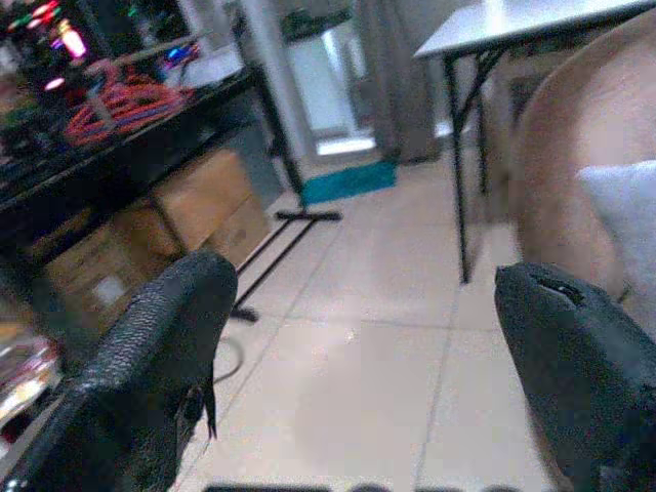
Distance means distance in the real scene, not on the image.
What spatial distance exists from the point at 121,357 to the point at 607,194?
459 mm

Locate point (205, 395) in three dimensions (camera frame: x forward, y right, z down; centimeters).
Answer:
(7.7, -2.4, 2.7)

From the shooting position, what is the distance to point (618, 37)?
2.258 feet

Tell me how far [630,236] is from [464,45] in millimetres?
670

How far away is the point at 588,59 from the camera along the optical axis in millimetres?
679

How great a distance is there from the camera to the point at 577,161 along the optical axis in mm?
597

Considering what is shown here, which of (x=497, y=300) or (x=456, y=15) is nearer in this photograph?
(x=497, y=300)

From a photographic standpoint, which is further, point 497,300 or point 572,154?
point 572,154

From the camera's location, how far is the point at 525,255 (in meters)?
0.622

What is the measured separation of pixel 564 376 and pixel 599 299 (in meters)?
0.015

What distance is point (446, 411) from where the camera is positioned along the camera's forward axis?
98.5 cm

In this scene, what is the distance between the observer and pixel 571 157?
597mm

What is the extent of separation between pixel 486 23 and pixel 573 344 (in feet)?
3.832

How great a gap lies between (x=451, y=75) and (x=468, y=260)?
0.627 metres

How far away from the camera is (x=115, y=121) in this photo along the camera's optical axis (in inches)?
46.81

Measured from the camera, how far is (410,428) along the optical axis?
0.975 meters

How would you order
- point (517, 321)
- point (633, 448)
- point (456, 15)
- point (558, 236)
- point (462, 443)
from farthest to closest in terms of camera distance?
point (456, 15)
point (462, 443)
point (558, 236)
point (517, 321)
point (633, 448)

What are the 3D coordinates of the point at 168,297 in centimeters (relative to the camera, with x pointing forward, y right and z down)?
(7.2, -2.8, 0.9)

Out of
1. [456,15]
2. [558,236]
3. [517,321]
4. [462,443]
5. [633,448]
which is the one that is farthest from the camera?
[456,15]

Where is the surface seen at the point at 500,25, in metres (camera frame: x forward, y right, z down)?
(0.975, 0.389, -0.516)

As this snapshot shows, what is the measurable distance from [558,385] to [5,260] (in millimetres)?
1261

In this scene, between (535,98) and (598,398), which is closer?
(598,398)

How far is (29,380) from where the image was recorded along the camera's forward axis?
106.4 centimetres
